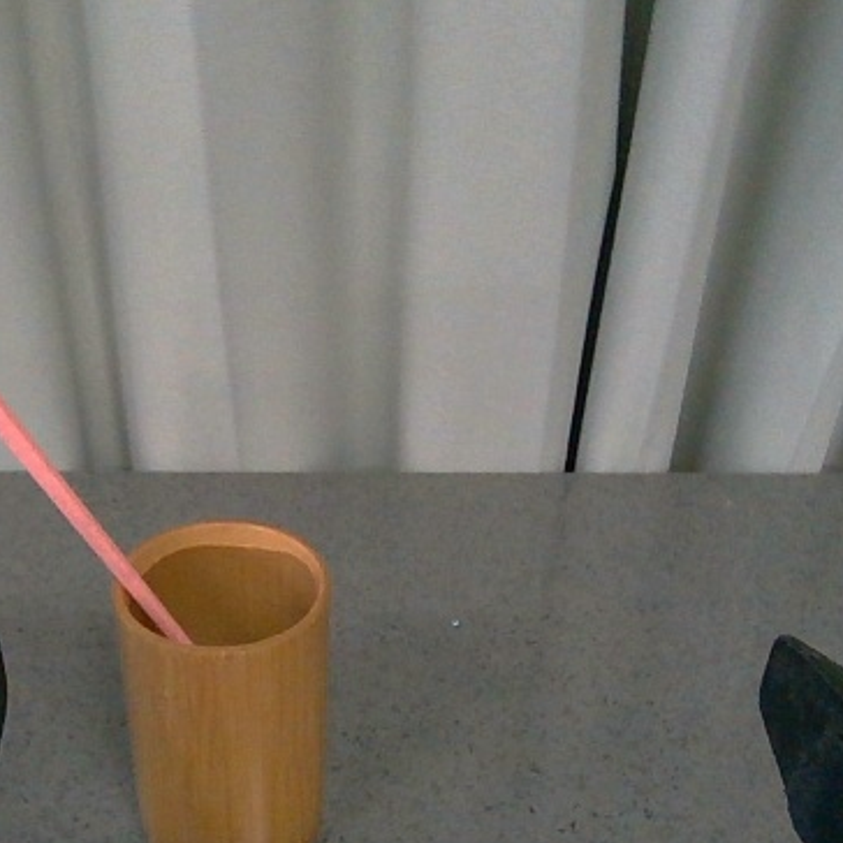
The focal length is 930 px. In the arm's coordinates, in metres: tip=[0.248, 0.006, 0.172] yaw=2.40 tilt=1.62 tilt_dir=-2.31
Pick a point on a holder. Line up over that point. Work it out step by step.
Holder: pixel (223, 712)
Going straight down, the gripper lands: below the image
Gap right in the image ≈ -0.037 m
Gap up in the image ≈ 0.167 m
Image right, in the arm's axes = (cos(yaw), sin(yaw)) = (cos(2.40), sin(2.40)) = (-0.737, 0.675)
Image up, in the arm's axes = (-sin(yaw), cos(yaw)) = (-0.675, -0.737)
Move = gap right × image right + gap up × image up = -0.037 × (-0.737, 0.675) + 0.167 × (-0.675, -0.737) = (-0.085, -0.148) m
Target = tip + move = (0.248, 0.006) + (-0.085, -0.148) = (0.163, -0.142) m
Length of the move = √((-0.085)² + (-0.148)²) = 0.171 m
Lined up before moving (within 0.02 m)? 0.171 ≥ 0.02, so no
